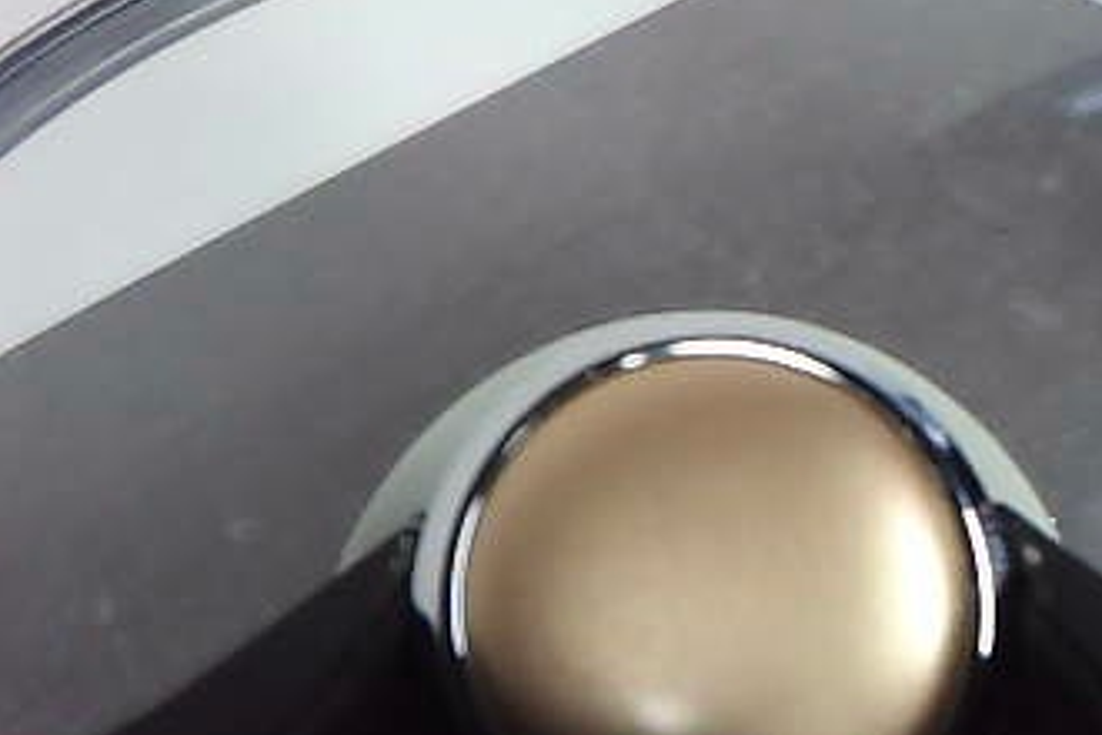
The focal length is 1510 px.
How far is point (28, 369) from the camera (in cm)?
79.1
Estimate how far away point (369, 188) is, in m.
0.84
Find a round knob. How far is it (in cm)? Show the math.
Pixel: (722, 569)
Edge pixels: (466, 641), (977, 587)
Size in the image = sqrt((977 - 466)^2 + (641 - 587)^2) = 514 px
Real size ≈ 3.5 cm
Distance from the camera = focal length * real size / size in the image = 1510 * 3.5 / 514 = 10.3 cm
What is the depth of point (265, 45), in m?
0.79
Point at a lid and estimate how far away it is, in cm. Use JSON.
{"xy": [75, 385], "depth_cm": 77.4}
